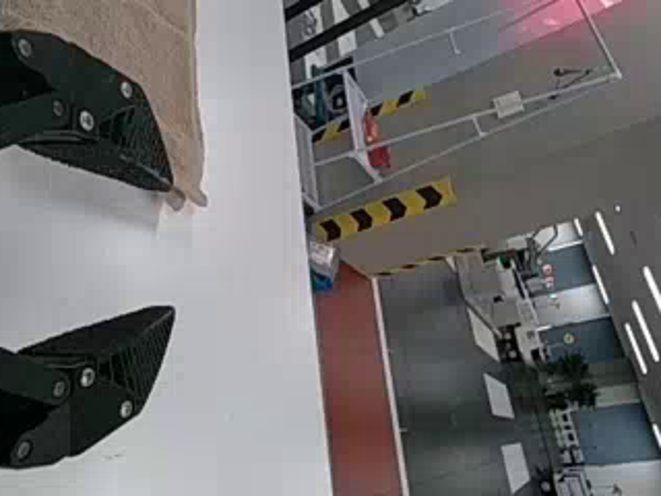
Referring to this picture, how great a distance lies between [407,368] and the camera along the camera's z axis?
3.433m

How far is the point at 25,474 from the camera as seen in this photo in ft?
0.743

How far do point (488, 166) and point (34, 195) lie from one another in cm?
211.6

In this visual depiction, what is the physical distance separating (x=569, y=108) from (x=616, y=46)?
0.352 meters

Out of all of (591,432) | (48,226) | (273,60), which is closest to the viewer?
(48,226)

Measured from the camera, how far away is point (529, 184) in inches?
86.75

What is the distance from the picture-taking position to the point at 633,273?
850.7 centimetres

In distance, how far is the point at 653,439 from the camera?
11.609 meters

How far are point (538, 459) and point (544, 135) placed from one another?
339.19 inches

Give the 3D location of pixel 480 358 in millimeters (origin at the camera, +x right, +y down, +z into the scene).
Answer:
(2162, 1597, 6471)

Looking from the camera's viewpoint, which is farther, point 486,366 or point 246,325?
point 486,366

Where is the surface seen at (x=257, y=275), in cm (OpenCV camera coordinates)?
(-7.8, 2.9, 47.5)

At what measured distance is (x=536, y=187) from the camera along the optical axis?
7.294 feet

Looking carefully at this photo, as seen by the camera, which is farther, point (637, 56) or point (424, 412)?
point (424, 412)

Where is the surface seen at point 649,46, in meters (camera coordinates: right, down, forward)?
(1.399, -0.884, 1.942)

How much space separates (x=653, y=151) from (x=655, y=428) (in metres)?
12.533

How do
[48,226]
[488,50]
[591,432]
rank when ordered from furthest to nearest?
[591,432], [488,50], [48,226]

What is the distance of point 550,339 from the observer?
13.453 meters

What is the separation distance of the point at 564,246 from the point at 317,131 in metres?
11.840

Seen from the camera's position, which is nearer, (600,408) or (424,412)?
(424,412)

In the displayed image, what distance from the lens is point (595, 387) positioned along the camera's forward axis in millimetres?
12625

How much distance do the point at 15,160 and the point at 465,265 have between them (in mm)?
6960

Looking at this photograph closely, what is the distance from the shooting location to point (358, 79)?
264.4 centimetres
